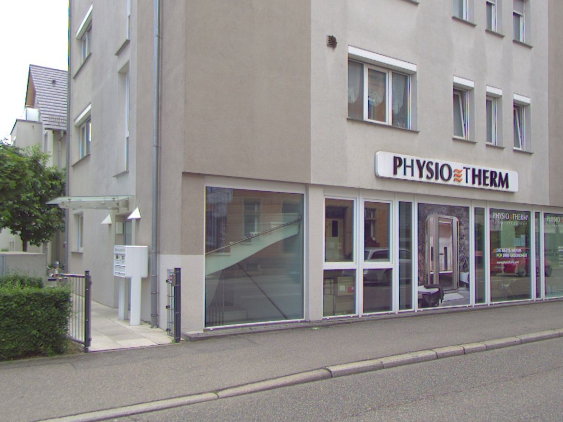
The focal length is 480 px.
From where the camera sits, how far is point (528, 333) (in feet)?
28.3

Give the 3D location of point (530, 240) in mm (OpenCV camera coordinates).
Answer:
(6850, 795, 13810)

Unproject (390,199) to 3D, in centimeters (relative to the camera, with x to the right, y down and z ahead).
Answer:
(235, -22, 1073)

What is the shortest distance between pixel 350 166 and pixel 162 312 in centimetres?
458

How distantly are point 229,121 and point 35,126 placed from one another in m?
22.0

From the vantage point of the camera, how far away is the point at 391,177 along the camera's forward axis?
10.5 m

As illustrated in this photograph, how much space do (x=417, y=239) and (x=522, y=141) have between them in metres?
4.84

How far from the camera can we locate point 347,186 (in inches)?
395

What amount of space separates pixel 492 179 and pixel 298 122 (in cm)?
587

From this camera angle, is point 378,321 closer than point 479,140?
Yes

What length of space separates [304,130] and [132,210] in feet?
12.2

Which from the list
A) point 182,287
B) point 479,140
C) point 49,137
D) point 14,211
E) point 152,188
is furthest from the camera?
point 49,137

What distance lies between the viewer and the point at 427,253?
11381mm

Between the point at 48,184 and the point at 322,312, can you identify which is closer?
the point at 322,312

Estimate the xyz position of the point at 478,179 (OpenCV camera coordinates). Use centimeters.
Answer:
(472, -73, 1205)

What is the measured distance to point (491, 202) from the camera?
12.8 metres

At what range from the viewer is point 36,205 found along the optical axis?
67.0 ft

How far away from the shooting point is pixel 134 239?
31.4 ft

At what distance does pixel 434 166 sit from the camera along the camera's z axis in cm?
1110

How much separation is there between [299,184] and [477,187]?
5.30 m

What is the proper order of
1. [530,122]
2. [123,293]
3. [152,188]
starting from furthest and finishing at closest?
1. [530,122]
2. [123,293]
3. [152,188]

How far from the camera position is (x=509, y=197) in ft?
42.5

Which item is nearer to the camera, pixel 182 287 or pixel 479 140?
pixel 182 287
